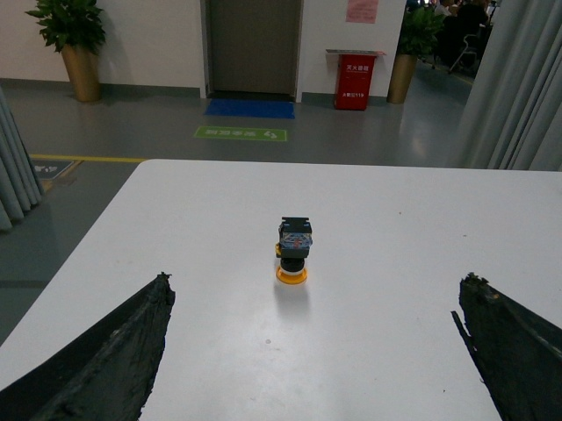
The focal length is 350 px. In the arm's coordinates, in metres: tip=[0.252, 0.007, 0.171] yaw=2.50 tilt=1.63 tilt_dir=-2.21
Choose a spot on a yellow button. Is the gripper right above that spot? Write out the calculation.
Yellow button: pixel (294, 250)
Where the gripper would land: below the picture
Offset right in the picture ≈ 0.011 m
Offset up in the picture ≈ 0.249 m
Picture right, in the arm's axes = (cos(yaw), sin(yaw)) = (cos(2.50), sin(2.50)) = (-0.801, 0.598)
Picture up, in the arm's axes = (-sin(yaw), cos(yaw)) = (-0.598, -0.801)
Move = offset right × picture right + offset up × picture up = 0.011 × (-0.801, 0.598) + 0.249 × (-0.598, -0.801) = (-0.158, -0.193) m
Goal = tip + move = (0.252, 0.007) + (-0.158, -0.193) = (0.094, -0.186) m
Distance to move = √((-0.158)² + (-0.193)²) = 0.249 m
Lined up (within 0.02 m)? 0.249 ≥ 0.02, so no
